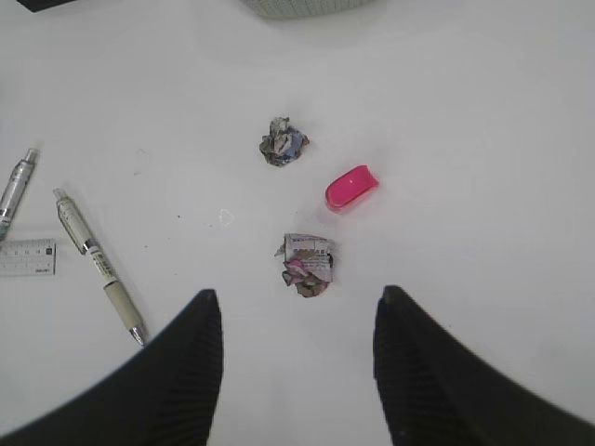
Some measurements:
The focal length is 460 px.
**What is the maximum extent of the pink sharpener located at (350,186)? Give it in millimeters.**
approximately 39 mm

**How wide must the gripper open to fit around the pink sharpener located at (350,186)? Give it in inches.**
approximately 0.8 in

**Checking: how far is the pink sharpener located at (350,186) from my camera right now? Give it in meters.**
approximately 0.311 m

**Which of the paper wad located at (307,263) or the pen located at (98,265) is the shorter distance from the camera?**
the paper wad

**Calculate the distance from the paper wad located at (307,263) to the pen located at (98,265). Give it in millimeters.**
approximately 171 mm

